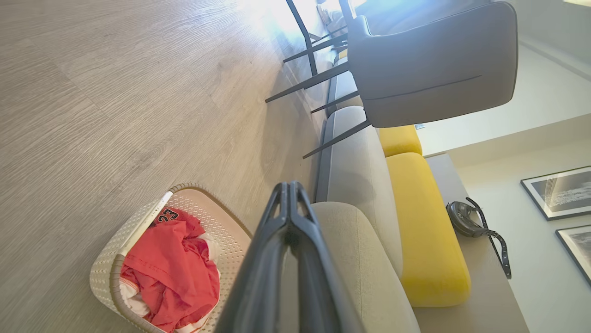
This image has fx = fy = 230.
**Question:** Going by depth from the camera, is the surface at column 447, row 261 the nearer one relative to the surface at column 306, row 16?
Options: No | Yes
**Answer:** Yes

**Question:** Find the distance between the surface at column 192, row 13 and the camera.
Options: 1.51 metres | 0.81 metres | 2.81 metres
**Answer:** 0.81 metres

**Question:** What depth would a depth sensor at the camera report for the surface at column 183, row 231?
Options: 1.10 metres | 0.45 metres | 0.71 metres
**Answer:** 0.45 metres

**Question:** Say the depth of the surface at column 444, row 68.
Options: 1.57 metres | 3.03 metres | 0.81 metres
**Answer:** 0.81 metres

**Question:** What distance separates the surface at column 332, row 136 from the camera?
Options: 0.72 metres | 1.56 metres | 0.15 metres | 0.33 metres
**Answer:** 1.56 metres

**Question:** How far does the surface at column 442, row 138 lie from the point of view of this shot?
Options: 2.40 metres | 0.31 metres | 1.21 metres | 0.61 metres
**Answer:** 2.40 metres

